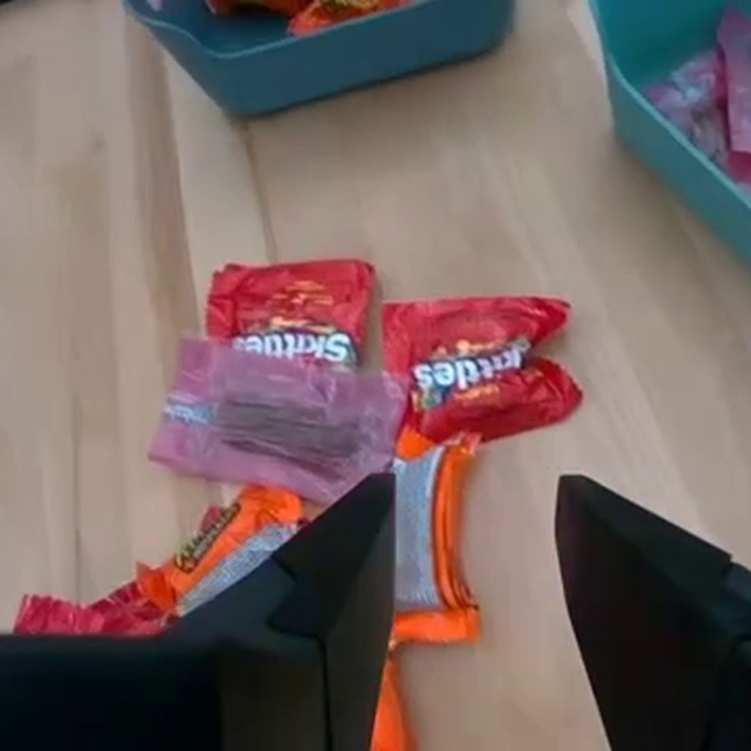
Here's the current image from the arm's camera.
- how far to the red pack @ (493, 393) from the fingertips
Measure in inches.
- 6.7 in
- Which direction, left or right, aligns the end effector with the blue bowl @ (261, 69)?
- left
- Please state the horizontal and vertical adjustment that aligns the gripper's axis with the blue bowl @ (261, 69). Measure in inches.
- left by 3.7 in, then up by 3.3 in
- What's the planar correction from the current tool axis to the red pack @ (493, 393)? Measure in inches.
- right by 0.8 in, then down by 1.9 in
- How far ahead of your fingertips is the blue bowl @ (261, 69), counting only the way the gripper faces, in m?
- 0.286 m
